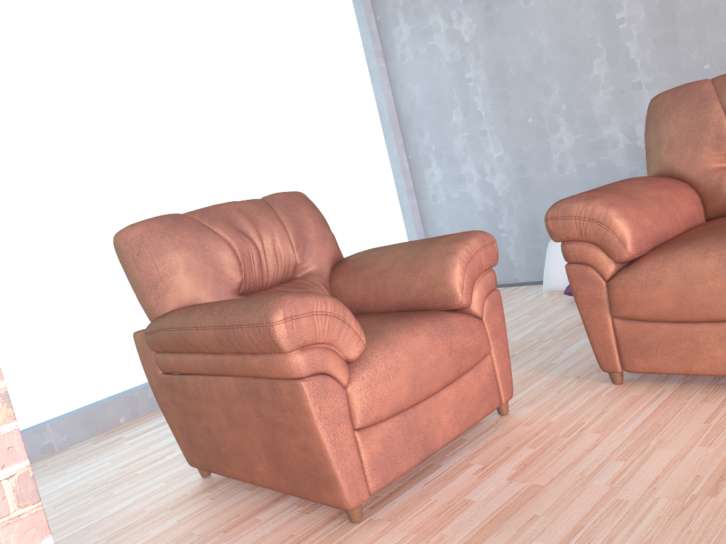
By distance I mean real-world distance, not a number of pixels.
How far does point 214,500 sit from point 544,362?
4.54 feet

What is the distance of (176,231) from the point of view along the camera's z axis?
2099 millimetres

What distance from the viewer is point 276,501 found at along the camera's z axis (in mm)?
1860

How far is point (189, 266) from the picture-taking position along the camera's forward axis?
2.05 meters

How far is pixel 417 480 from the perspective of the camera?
1.78 metres

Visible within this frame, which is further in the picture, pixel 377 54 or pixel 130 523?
pixel 377 54

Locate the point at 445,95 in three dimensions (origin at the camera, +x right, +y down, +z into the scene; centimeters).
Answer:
(58, -124, 441)

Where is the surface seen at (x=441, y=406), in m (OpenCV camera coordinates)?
(0.23, 0.40, 1.84)

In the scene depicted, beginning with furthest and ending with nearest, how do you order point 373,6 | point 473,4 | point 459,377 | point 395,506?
point 373,6 > point 473,4 > point 459,377 > point 395,506

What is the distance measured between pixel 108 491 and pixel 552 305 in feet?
7.94

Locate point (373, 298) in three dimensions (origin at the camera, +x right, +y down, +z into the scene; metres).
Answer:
(0.04, 0.09, 2.20)

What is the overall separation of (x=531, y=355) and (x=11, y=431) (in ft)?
7.12

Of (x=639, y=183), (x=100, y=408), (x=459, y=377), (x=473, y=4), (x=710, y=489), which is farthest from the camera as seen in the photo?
(x=473, y=4)

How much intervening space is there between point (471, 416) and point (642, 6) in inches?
104

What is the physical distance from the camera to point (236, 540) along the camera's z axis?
66.4 inches

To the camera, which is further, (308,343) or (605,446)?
(605,446)

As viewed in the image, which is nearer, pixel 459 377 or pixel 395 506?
pixel 395 506

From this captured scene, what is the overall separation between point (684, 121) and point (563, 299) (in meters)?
1.39

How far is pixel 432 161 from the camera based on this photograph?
463 centimetres

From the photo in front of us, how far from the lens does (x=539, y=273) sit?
4.23 m

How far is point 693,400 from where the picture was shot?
1.86 m

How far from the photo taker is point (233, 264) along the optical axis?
2135 mm

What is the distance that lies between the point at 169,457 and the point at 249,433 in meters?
0.90
